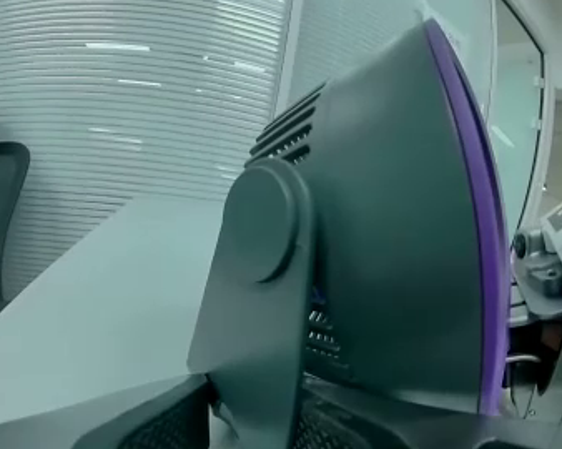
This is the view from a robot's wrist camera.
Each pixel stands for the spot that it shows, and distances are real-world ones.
[INFO] d(the spot at pixel (x=241, y=260), the spot at pixel (x=133, y=117)): 28.3 inches
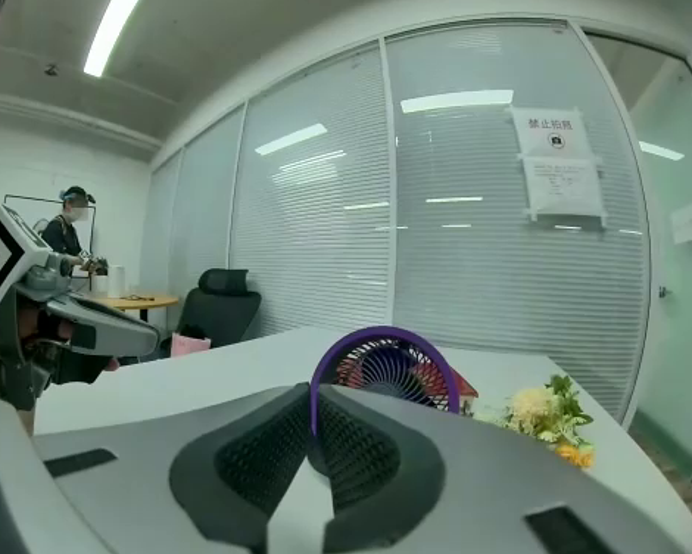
[INFO] d(the spot at pixel (x=279, y=249), the spot at pixel (x=326, y=270)): 13.1 inches
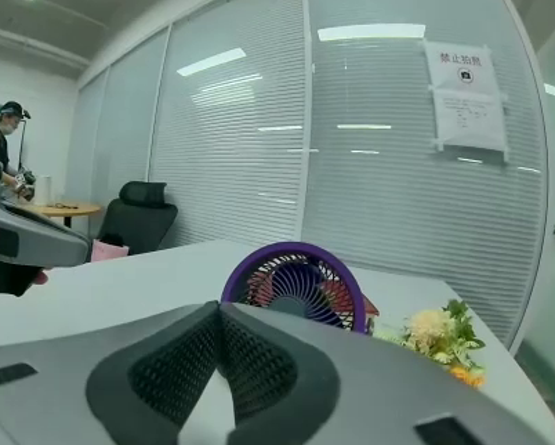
[INFO] d(the spot at pixel (x=347, y=78), the spot at pixel (x=122, y=126)): 71.1 inches
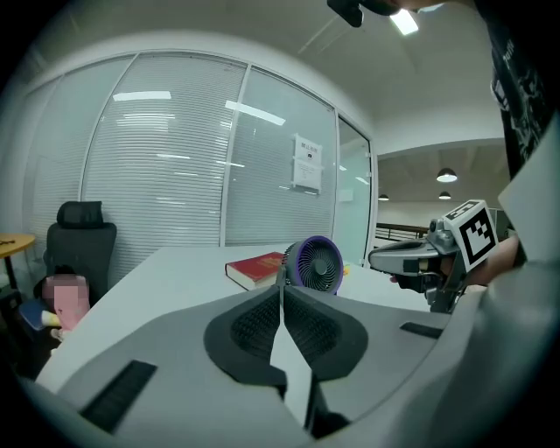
[INFO] d(the spot at pixel (x=299, y=164), the spot at pixel (x=383, y=180)): 124.8 inches
